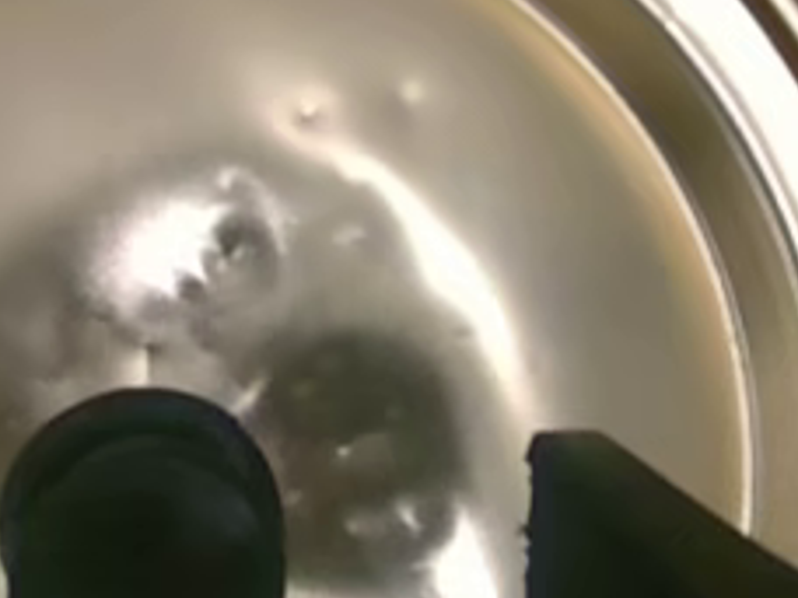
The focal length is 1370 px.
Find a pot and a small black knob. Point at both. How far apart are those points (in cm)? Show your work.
Pot: at (36, 36), depth ≈ 14.1 cm
Small black knob: at (145, 550), depth ≈ 11.3 cm
Offset in the image plane ≈ 4.8 cm
Depth offset = 14.1 - 11.3 = 2.8 cm
Straight-line distance = sqrt(offset in the image plane^2 + depth offset^2) = sqrt(4.8^2 + 2.8^2) = 5.6 cm
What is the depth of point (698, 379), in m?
0.149
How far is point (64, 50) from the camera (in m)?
0.141
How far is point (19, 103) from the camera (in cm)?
14.1
